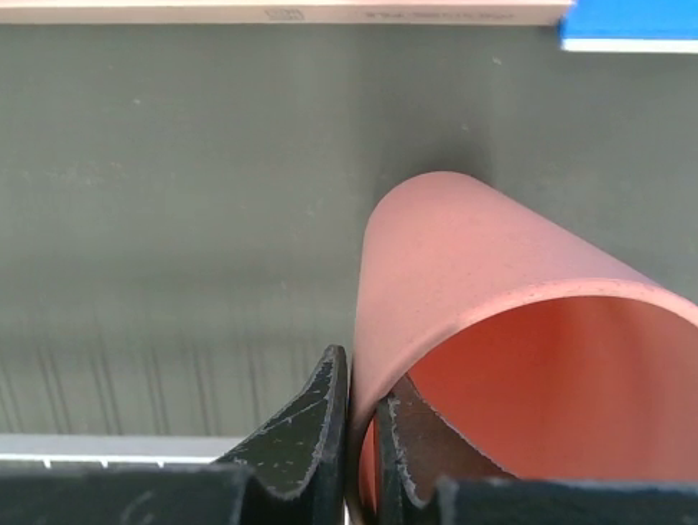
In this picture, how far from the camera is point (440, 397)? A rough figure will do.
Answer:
7 inches.
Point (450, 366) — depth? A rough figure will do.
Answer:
That's 7 inches.
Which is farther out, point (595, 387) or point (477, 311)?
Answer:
Point (595, 387), it's more distant.
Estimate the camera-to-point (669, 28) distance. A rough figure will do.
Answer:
8 inches.
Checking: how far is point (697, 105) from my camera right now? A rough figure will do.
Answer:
Maybe 8 inches.
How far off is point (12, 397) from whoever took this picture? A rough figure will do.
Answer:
Roughly 11 inches from the viewpoint.
